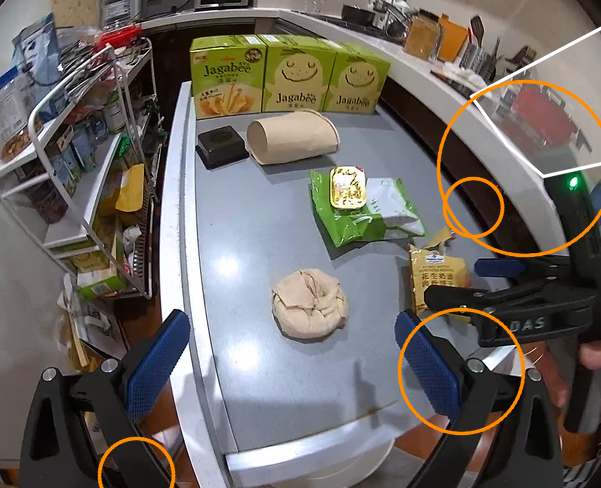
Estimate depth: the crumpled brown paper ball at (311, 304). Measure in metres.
around 0.169 meters
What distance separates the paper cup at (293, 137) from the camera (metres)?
around 0.246 meters
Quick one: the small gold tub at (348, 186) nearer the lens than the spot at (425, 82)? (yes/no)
yes
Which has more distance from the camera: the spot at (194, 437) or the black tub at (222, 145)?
the black tub at (222, 145)
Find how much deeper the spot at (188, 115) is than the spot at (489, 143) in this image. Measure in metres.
around 0.092 meters
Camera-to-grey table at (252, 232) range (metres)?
around 0.222 meters
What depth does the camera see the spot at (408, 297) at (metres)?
around 0.209 meters
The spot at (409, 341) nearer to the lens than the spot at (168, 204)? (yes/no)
yes
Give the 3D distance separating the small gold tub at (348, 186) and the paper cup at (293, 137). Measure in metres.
around 0.079 meters
